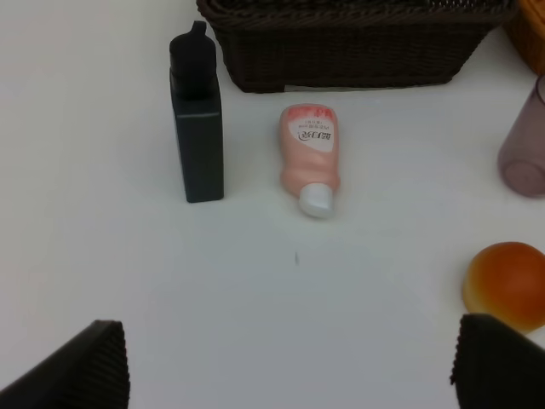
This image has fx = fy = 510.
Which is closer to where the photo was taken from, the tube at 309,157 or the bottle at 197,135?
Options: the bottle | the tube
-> the bottle
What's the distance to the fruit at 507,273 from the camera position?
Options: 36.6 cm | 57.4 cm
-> 36.6 cm
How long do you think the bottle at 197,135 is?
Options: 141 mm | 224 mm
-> 141 mm
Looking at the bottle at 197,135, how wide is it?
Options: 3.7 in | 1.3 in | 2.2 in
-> 1.3 in
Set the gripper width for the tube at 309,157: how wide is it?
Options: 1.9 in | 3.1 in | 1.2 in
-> 1.9 in
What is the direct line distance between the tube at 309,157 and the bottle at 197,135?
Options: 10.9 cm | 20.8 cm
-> 10.9 cm
